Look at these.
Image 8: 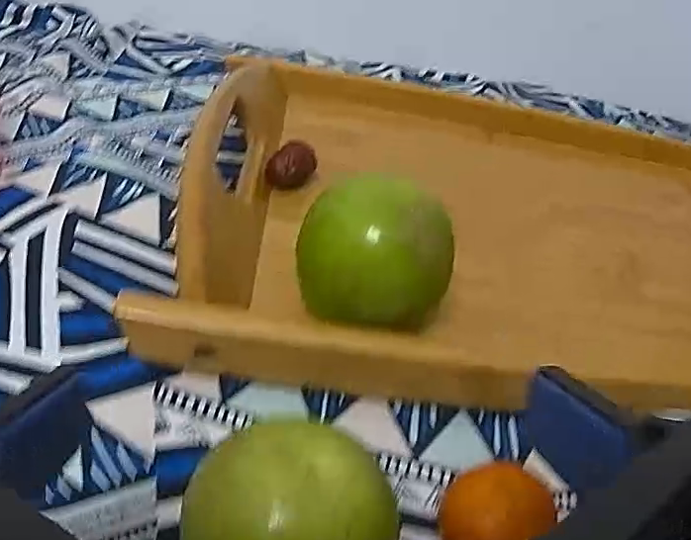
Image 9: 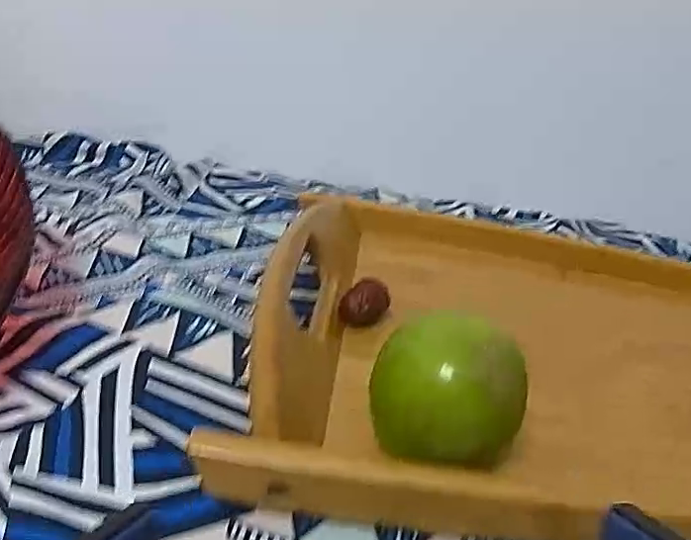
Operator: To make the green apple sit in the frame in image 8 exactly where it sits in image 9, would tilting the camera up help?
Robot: yes
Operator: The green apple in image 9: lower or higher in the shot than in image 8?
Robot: lower
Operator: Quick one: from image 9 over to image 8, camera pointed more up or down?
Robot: down
